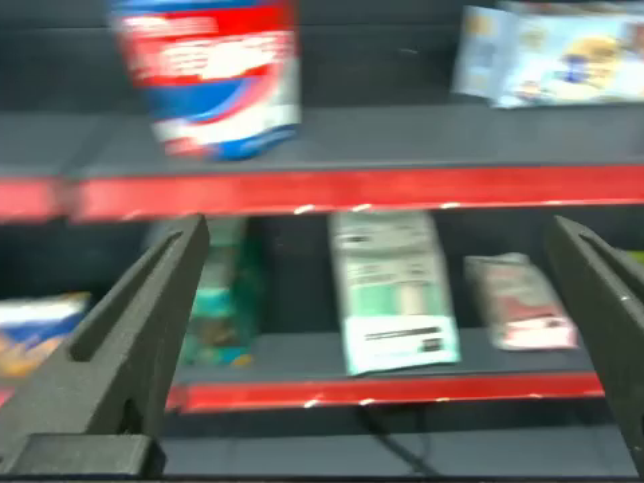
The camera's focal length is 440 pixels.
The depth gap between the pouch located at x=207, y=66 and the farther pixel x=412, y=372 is 29.5 centimeters.
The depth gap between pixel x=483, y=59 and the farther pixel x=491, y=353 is 20.7 centimeters.
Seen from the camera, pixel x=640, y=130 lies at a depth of 46.8 centimeters.
